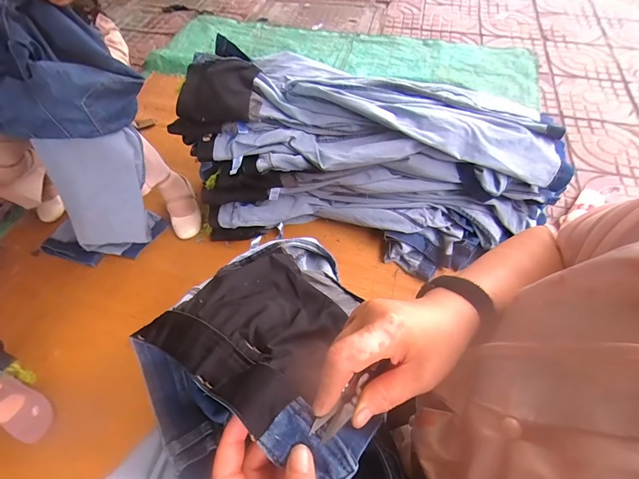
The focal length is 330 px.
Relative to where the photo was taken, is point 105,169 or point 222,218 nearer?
point 105,169

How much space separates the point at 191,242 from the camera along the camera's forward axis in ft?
3.421

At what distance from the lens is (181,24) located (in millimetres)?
1613

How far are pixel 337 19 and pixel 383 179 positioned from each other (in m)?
1.133

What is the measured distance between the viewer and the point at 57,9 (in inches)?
26.51

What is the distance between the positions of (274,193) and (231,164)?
13.8 centimetres

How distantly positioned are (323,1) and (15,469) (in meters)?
2.059

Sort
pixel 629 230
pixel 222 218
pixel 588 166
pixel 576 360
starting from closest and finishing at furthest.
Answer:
1. pixel 576 360
2. pixel 629 230
3. pixel 222 218
4. pixel 588 166

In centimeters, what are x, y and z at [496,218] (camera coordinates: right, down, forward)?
(50.1, -5.9, 92.8)

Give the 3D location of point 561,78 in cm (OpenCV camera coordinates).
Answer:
(100.6, -66.9, 136.3)

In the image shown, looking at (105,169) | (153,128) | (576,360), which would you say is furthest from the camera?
(153,128)

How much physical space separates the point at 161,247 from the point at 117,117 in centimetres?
41.3

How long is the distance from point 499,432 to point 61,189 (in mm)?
1002

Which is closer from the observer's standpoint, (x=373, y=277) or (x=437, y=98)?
(x=437, y=98)

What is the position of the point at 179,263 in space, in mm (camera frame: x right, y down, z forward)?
(-430, 74, 1003)

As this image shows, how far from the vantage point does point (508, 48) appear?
1466 millimetres

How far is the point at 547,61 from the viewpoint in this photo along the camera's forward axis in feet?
4.618

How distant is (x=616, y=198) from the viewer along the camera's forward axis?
1061 mm

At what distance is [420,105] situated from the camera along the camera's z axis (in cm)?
84.2

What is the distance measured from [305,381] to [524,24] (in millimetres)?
1919

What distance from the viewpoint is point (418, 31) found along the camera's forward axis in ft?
4.906

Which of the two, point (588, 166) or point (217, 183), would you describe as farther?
point (588, 166)

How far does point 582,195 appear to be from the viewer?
3.442ft
